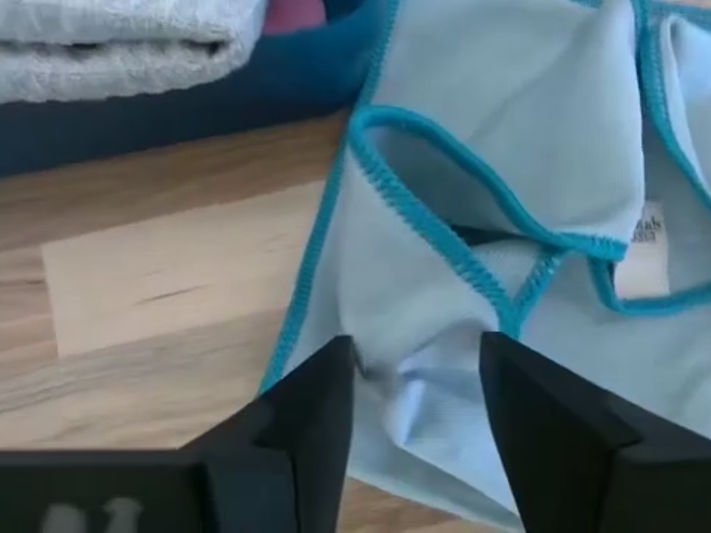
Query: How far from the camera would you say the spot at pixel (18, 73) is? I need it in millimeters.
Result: about 106 millimeters
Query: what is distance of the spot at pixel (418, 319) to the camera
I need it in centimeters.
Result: about 11.4 centimeters
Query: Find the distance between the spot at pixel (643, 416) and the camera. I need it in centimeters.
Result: about 6.5 centimeters
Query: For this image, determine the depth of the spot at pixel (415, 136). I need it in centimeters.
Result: about 13.0 centimeters
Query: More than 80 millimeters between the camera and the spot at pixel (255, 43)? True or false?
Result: true
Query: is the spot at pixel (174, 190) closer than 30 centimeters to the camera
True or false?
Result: true
